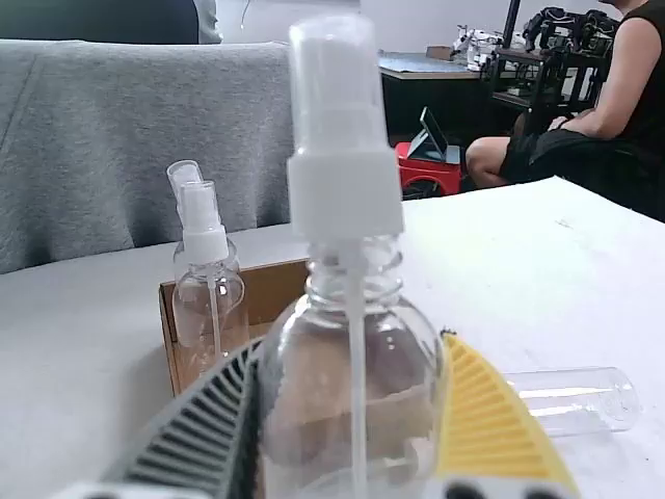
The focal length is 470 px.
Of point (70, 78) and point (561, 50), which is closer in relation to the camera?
point (70, 78)

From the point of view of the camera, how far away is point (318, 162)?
86 millimetres

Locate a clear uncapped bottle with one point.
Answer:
(567, 401)

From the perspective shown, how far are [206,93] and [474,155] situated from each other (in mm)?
1135

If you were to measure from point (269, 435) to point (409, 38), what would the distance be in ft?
10.149

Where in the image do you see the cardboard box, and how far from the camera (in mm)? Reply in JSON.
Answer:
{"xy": [270, 296], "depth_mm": 384}

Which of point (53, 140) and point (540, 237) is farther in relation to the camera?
point (540, 237)

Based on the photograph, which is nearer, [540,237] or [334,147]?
[334,147]

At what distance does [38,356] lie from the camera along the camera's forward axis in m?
0.360

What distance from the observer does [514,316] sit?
0.413m

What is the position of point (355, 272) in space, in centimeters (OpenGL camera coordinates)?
(0.4, -0.4, -9.2)

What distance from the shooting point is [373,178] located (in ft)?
0.282

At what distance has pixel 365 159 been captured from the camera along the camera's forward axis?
0.085 metres

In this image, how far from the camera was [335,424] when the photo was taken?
98 millimetres

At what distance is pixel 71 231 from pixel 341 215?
45.9 cm

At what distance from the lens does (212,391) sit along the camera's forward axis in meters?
0.097

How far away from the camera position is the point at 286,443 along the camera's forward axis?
4.01 inches

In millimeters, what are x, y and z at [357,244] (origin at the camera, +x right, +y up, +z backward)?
(5, 2, -89)

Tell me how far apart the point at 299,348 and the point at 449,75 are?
199.5 centimetres
